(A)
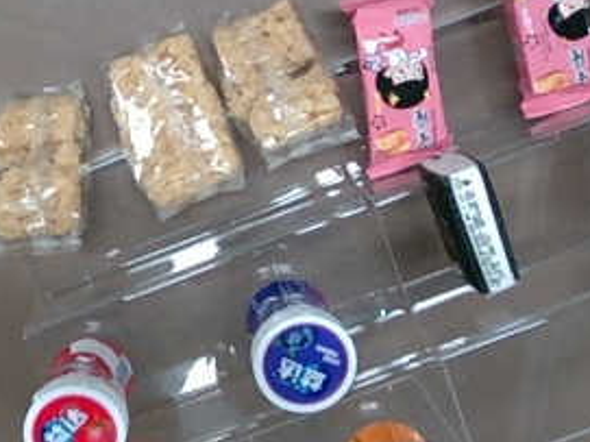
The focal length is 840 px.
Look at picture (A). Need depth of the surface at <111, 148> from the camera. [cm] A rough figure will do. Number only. 58
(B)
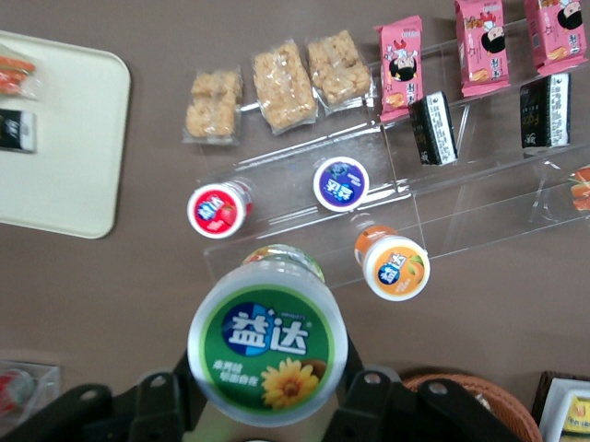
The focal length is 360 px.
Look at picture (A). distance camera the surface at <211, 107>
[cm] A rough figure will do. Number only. 55
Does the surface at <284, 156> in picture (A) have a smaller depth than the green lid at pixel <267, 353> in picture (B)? no
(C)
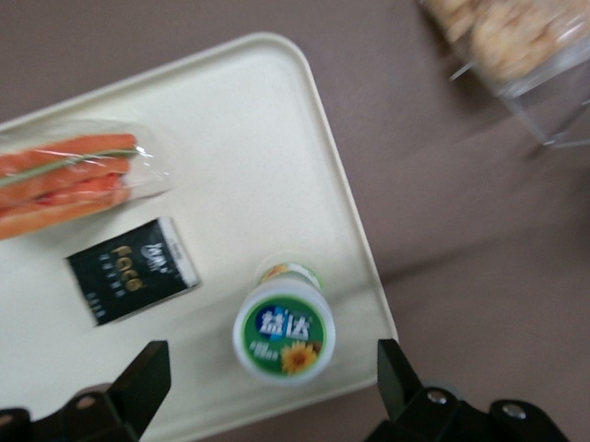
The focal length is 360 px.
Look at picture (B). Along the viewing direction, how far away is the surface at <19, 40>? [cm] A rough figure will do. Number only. 49
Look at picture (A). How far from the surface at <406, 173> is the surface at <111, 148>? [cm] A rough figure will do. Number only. 20
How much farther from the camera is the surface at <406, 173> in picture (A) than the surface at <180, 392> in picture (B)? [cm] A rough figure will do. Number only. 45
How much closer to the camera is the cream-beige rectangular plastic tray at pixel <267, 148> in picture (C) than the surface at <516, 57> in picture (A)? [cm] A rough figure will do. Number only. 30
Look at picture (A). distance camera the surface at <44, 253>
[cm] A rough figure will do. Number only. 59
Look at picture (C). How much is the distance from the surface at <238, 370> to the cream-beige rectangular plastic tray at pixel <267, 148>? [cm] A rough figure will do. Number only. 17
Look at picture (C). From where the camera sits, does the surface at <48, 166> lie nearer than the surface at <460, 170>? yes
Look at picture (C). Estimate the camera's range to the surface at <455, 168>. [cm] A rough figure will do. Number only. 26
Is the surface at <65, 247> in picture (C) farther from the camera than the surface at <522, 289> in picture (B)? no
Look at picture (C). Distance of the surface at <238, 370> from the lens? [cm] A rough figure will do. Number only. 27
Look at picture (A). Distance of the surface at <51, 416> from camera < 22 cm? no
